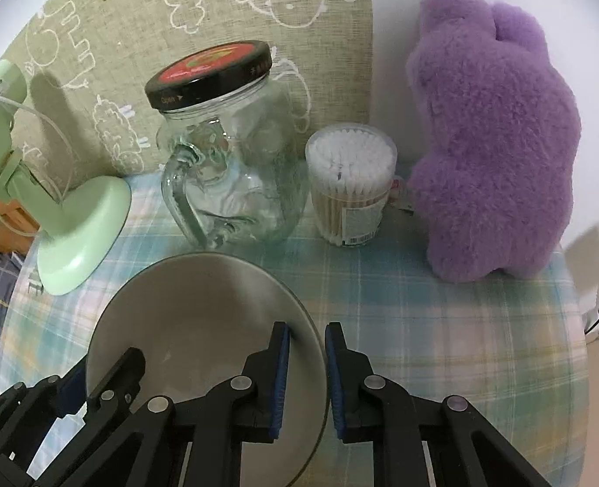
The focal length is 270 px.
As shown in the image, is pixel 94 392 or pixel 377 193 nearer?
pixel 94 392

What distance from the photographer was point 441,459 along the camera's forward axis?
4.9 centimetres

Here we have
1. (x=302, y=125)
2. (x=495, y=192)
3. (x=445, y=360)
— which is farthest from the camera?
(x=302, y=125)

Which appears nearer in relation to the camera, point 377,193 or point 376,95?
point 377,193

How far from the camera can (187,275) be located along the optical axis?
0.436ft

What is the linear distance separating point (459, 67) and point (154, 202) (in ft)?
0.97

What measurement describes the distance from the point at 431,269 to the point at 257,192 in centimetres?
13.6

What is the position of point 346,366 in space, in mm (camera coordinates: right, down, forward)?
(16, 42, 84)

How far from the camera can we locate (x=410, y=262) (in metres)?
0.19

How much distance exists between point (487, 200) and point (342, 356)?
0.12m

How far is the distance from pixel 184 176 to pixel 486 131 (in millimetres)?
167

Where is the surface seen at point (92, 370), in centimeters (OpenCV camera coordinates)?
(-11.2, 6.5, 10.0)

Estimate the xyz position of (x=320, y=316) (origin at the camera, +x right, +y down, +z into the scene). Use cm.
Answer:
(1.4, 4.9, 17.5)

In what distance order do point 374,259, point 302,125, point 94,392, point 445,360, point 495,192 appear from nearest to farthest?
point 94,392 → point 495,192 → point 445,360 → point 374,259 → point 302,125

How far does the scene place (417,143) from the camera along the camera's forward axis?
236 mm

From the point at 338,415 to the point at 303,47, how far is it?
237mm

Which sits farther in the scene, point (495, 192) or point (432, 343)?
point (432, 343)

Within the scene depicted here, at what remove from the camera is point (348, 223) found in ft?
0.57

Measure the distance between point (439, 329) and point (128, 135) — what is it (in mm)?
367

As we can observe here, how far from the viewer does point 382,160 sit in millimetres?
152

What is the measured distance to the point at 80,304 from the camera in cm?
20.2

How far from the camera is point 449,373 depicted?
14.1 centimetres

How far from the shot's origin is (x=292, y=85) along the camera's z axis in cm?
20.8
